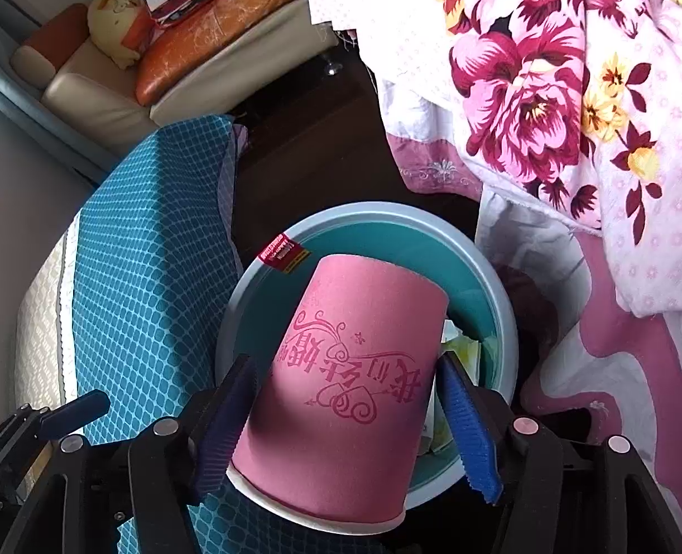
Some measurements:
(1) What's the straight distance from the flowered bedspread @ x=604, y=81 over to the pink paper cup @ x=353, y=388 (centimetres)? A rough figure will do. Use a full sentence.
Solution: Going straight from the flowered bedspread @ x=604, y=81 to the pink paper cup @ x=353, y=388 covers 18 centimetres.
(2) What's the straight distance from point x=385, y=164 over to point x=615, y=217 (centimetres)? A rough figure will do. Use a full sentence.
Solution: Going straight from point x=385, y=164 to point x=615, y=217 covers 79 centimetres.
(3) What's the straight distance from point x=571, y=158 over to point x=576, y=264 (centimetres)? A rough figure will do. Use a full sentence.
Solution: Going straight from point x=571, y=158 to point x=576, y=264 covers 13 centimetres.
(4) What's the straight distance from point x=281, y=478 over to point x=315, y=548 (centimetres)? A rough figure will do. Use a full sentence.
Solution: Going straight from point x=281, y=478 to point x=315, y=548 covers 19 centimetres.
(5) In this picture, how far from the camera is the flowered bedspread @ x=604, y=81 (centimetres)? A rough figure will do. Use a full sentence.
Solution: In camera coordinates, the flowered bedspread @ x=604, y=81 has a depth of 11 centimetres.
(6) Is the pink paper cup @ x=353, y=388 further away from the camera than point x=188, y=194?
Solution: nope
